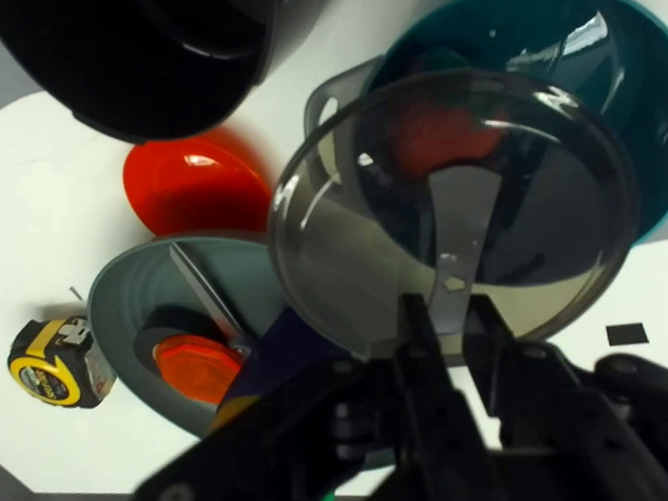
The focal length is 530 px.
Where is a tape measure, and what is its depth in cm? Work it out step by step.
Position in the image: (59, 367)
Edge pixels: (35, 321), (80, 407)
Span in the image = sqrt((80 - 35)^2 + (407 - 321)^2) = 97 px
Real span ≈ 7.6 cm
Distance = focal length * real span / span in the image = 530 * 7.6 / 97 = 41.5 cm
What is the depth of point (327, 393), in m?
0.11
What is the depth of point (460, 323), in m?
0.17
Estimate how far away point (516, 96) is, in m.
0.14
